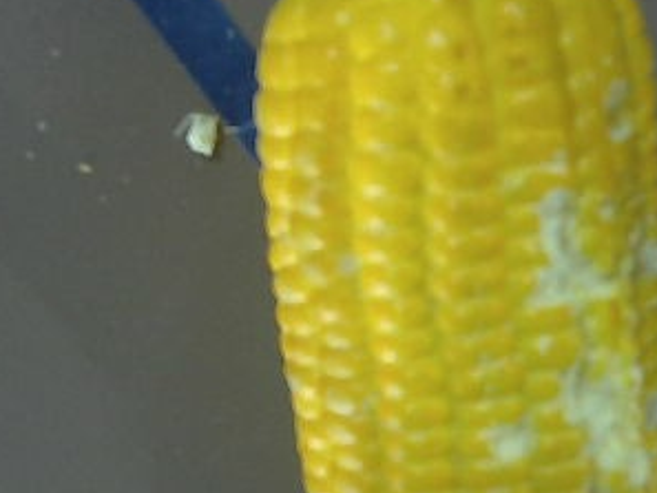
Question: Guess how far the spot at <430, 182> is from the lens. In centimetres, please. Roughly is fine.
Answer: 11cm

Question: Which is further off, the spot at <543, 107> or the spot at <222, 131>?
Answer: the spot at <222, 131>

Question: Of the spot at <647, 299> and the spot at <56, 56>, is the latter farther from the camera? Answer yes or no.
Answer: yes

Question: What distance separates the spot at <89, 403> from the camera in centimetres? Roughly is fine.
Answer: 16cm

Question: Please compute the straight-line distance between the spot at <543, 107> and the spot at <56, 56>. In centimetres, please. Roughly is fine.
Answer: 8cm

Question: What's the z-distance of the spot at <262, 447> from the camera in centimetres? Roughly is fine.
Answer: 17cm

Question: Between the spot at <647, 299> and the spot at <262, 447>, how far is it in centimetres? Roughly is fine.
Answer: 7cm

